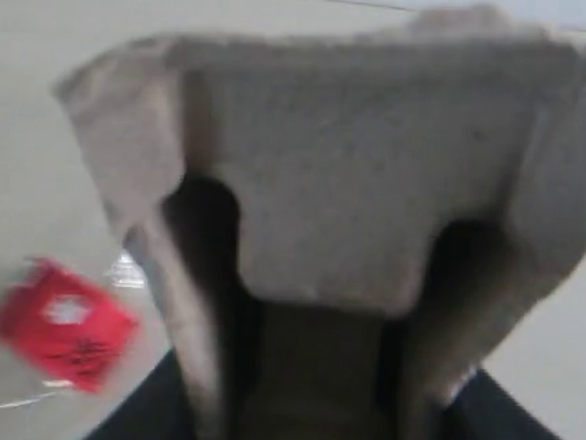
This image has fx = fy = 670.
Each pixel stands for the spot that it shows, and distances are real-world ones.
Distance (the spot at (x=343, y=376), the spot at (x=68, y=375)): 265 mm.
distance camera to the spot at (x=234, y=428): 83 mm.
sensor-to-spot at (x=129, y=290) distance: 389 mm.
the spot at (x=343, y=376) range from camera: 93 mm.
